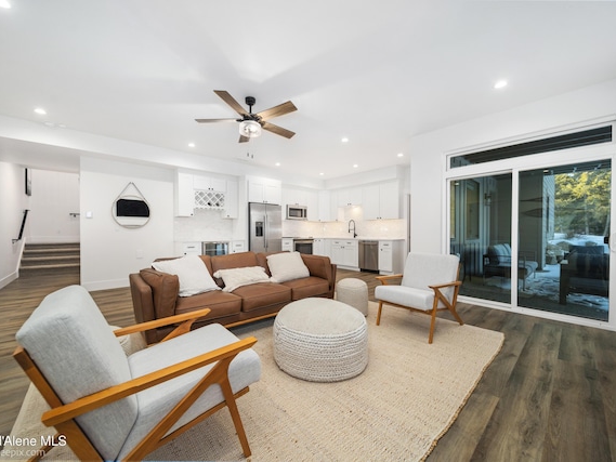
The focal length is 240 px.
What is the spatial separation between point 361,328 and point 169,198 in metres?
5.02

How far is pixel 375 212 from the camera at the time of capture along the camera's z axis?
21.5 ft

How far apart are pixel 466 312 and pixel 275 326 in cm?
277

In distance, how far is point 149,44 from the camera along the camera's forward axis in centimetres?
207

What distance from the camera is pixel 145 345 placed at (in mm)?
2271

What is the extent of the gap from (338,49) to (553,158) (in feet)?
9.82

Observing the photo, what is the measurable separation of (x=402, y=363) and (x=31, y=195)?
1073cm

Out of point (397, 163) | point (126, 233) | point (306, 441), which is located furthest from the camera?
point (397, 163)

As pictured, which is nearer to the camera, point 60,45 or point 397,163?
point 60,45

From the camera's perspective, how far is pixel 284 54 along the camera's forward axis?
2.21 meters

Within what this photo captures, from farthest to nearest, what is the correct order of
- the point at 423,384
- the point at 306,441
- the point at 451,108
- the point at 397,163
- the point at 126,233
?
the point at 397,163, the point at 126,233, the point at 451,108, the point at 423,384, the point at 306,441

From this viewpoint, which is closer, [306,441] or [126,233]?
[306,441]

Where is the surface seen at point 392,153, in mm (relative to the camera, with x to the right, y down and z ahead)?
(1732, -1618, 5111)

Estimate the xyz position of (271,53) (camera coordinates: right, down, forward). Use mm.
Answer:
(-338, -1603, 2190)

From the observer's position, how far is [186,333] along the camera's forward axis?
1598 mm

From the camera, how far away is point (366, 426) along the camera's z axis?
55.6 inches

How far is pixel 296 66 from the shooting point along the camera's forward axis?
236 cm

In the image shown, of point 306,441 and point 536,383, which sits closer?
point 306,441

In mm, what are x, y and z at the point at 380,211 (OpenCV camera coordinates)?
(1876, -515, 6445)

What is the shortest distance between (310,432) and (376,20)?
283 cm

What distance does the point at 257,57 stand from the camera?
7.34ft

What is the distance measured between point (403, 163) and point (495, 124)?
103 inches

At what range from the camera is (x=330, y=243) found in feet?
23.9
